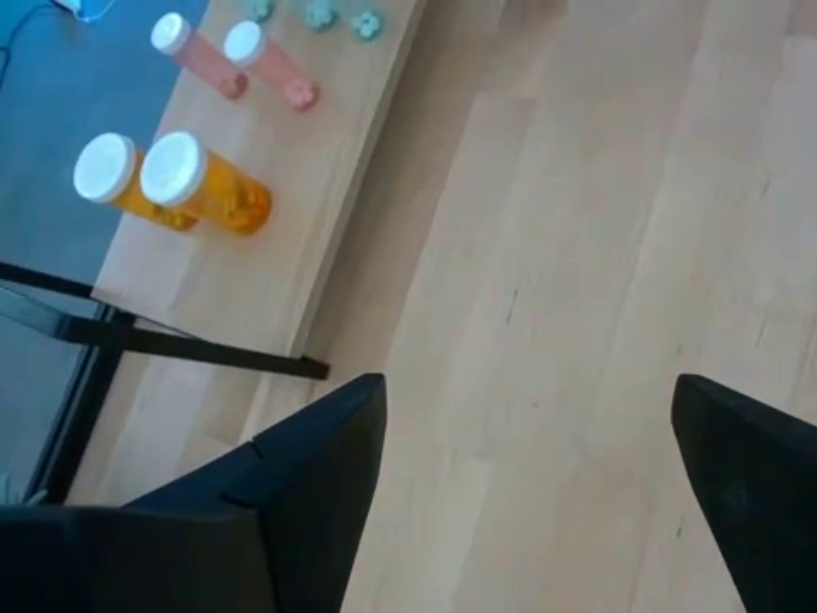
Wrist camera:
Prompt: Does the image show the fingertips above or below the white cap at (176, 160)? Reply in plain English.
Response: In the image, the fingertips are below the white cap at (176, 160).

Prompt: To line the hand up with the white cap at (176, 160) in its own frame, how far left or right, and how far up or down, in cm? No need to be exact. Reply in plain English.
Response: The sideways and vertical offset from the gripper's axis to the white cap at (176, 160) is 19 cm left and 3 cm up.

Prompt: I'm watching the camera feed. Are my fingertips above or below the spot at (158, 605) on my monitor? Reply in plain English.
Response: The fingertips appear above the spot at (158, 605) in the picture.

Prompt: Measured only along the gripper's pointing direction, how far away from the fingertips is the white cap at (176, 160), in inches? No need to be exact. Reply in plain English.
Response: The fingertips would draw level with the white cap at (176, 160) after a forward move of 9 in.

